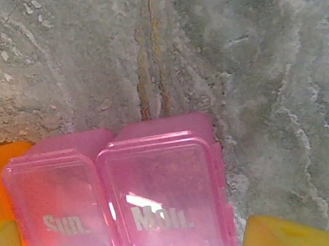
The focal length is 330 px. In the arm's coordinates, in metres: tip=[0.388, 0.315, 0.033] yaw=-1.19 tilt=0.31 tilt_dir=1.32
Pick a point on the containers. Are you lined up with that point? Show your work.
Containers: at (119, 205)
Where the gripper would land: (132, 233)
Gap right in the image ≈ -0.001 m
Gap up in the image ≈ 0.014 m
Image right, in the arm's axes = (cos(yaw), sin(yaw)) = (cos(-1.19), sin(-1.19)) = (0.372, -0.928)
Image up, in the arm's axes = (-sin(yaw), cos(yaw)) = (0.928, 0.372)
Move = gap right × image right + gap up × image up = -0.001 × (0.372, -0.928) + 0.014 × (0.928, 0.372) = (0.013, 0.006) m
Target = tip + move = (0.388, 0.315) + (0.013, 0.006) = (0.401, 0.321) m
Distance to move = √(0.013² + 0.006²) = 0.014 m
Lined up (within 0.02 m)? 0.014 < 0.02, so yes
